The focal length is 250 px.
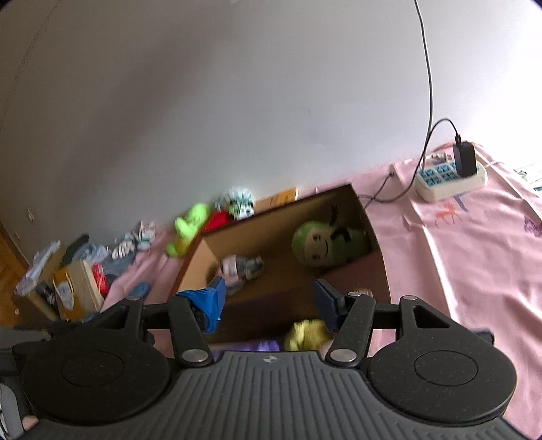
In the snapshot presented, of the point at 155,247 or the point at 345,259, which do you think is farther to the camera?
the point at 155,247

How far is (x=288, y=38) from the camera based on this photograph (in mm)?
513

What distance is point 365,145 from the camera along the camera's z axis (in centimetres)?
63.7

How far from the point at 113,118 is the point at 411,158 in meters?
0.96

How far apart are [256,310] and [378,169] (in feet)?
1.77

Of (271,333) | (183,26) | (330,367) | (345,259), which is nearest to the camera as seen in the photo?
(330,367)

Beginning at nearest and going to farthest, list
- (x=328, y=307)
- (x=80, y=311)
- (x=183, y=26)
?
(x=328, y=307), (x=183, y=26), (x=80, y=311)

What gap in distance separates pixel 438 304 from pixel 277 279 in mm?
288

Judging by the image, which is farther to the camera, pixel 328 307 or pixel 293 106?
pixel 293 106

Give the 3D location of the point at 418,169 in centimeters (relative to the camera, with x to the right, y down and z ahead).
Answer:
(38.3, -13.4, 56.8)

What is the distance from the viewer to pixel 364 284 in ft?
0.93

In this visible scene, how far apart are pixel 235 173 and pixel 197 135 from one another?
0.17 meters

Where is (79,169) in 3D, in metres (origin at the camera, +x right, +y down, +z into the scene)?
(-0.815, -0.216, 0.832)

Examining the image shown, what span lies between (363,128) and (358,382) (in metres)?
0.67

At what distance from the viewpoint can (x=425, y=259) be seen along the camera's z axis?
345 millimetres

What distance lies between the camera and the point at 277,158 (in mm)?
703

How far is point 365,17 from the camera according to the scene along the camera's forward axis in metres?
0.44

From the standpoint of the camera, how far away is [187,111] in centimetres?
66.1

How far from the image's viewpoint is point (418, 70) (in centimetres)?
49.2

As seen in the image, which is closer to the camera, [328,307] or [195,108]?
[328,307]

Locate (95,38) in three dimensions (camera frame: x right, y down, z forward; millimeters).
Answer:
(-603, -623, 529)

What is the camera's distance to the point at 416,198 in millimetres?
480

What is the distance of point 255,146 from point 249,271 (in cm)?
37.3
